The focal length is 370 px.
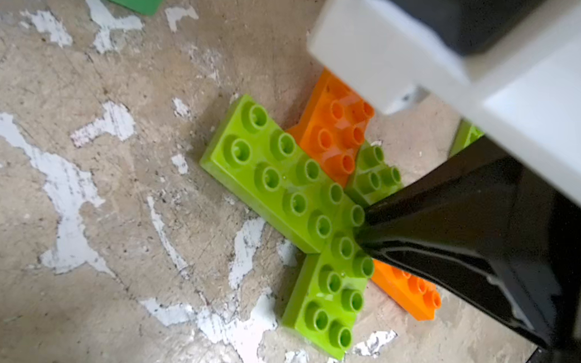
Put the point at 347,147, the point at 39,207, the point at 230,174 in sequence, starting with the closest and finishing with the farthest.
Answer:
1. the point at 39,207
2. the point at 230,174
3. the point at 347,147

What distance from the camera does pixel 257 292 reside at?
160 millimetres

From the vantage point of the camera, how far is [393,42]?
7.9 centimetres

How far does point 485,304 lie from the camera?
0.480ft

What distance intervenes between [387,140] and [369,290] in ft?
0.286

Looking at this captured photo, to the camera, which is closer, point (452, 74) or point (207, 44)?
point (452, 74)

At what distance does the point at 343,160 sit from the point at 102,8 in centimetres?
11.5

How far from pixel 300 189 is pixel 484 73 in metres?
0.093

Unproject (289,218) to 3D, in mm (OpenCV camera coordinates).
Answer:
(-1, 15, 155)

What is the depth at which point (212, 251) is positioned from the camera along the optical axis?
0.488ft

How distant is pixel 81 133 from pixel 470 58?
0.379ft

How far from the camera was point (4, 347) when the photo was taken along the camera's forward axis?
98 millimetres

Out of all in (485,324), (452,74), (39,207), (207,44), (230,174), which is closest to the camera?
(452,74)

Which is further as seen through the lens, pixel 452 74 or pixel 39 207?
pixel 39 207

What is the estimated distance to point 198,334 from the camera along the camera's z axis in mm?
139

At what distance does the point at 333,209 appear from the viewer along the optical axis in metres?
0.170

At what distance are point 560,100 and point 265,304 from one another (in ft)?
0.400

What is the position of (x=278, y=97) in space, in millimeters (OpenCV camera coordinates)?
(-7, -37, 188)

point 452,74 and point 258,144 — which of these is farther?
point 258,144

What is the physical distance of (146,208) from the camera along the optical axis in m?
0.134

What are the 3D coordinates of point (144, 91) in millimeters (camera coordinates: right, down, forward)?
(-57, -32, 142)

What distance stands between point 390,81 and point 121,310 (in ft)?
0.351

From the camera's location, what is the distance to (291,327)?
0.149m
